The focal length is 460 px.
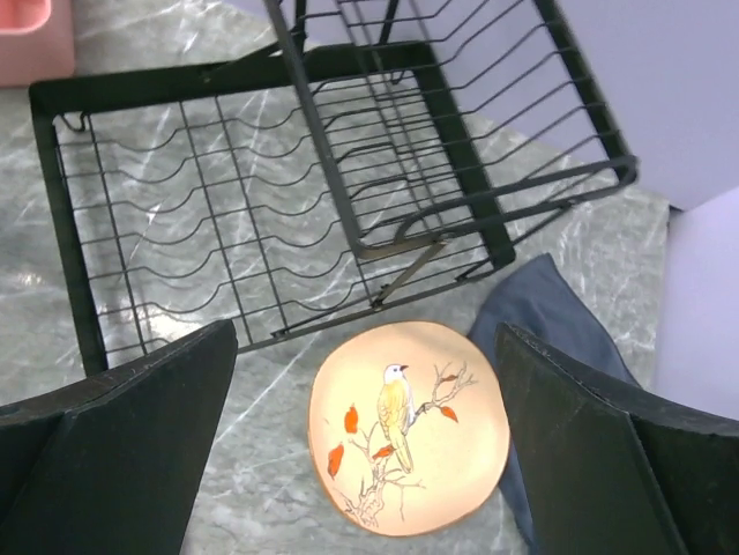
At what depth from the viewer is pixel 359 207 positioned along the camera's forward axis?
20.53 inches

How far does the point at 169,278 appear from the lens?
17.84 inches

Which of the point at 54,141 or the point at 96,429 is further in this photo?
the point at 54,141

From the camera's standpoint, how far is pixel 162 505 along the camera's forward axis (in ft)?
0.332

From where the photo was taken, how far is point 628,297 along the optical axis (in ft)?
1.878

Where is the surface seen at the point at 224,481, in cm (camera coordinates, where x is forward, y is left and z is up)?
(41.4, 14.1, -18.9)

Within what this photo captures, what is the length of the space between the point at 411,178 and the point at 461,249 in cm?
10.3

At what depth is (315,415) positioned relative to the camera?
0.428 metres

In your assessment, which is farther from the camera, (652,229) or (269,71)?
(652,229)

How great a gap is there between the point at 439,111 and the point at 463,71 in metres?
0.055

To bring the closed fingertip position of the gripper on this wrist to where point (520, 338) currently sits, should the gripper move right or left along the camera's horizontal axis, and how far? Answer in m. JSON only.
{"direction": "right", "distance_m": 0.045}

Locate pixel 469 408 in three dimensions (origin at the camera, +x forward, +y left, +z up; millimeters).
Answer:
(470, -94, -138)

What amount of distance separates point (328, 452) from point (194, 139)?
0.361 metres

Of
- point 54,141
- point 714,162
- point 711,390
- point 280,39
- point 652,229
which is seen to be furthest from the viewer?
point 652,229

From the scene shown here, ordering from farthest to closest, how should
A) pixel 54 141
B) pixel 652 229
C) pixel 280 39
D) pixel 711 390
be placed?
pixel 652 229, pixel 711 390, pixel 54 141, pixel 280 39

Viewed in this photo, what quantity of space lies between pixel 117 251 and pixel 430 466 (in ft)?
1.236

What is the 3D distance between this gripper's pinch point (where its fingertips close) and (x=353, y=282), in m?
0.346

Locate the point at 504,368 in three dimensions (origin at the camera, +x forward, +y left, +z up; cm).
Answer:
(14.0, -3.9, -2.9)

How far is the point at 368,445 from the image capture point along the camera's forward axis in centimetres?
43.7

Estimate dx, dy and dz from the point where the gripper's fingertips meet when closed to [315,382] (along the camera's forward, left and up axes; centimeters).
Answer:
(28.6, 5.5, -8.4)

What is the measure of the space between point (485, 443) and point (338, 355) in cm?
17.5

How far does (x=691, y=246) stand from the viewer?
61.0cm

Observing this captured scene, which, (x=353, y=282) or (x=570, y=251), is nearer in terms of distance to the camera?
(x=353, y=282)

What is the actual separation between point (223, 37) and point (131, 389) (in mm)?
568

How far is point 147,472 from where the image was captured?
9.5cm

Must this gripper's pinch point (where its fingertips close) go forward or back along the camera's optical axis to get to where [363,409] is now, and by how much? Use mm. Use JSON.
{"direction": "forward", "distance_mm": 294}

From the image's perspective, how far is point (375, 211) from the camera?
1.715ft
